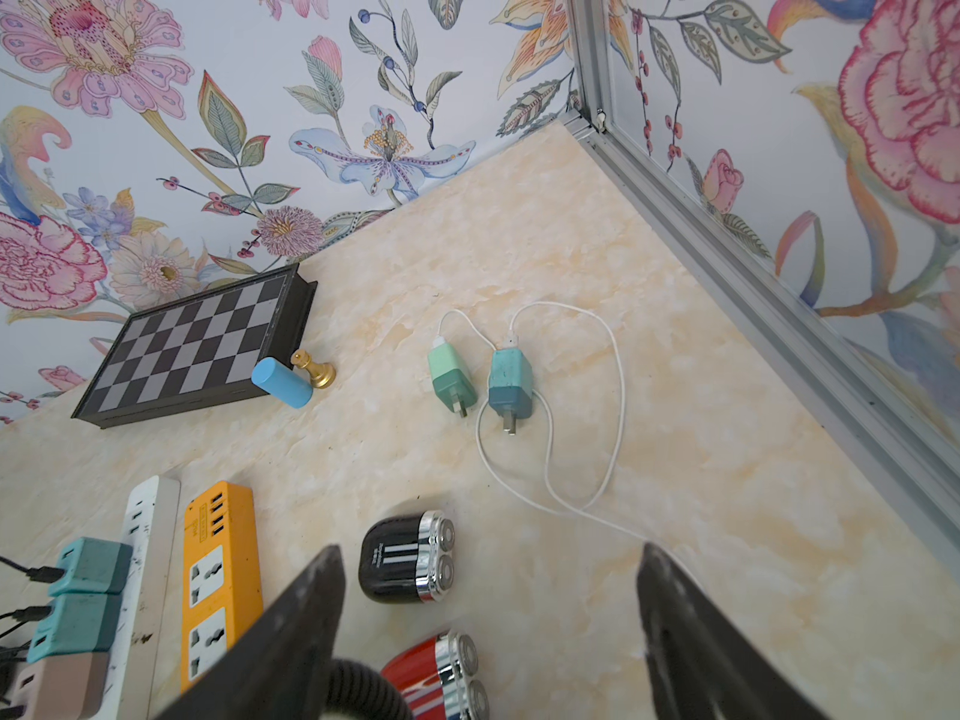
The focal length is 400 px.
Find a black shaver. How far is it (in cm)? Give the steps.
Pixel: (405, 568)
Edge pixels: (360, 557), (452, 557)
Span in the image = 452 - 360 = 92 px
True span ≈ 7.1 cm
Depth = focal length · true span / span in the image = 400 · 7.1 / 92 = 30.9 cm
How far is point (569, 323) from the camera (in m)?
0.382
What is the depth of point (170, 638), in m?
0.361
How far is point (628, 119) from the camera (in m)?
0.533
